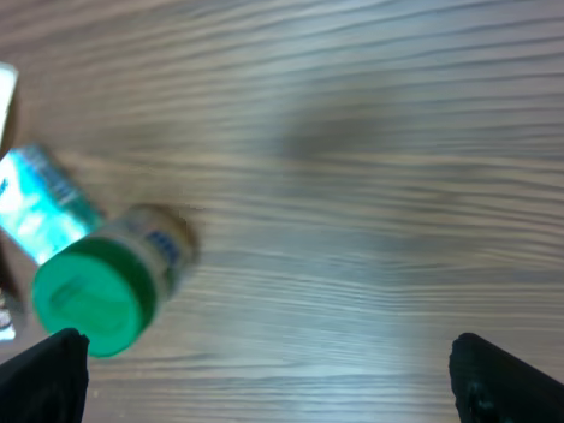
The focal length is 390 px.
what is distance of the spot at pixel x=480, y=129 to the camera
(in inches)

Close to 8.9 in.

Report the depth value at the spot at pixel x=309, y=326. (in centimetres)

The camera is 28.9 cm from the spot at pixel x=309, y=326.

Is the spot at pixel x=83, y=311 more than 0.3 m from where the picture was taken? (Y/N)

N.

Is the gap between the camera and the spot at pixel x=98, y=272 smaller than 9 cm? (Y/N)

N.

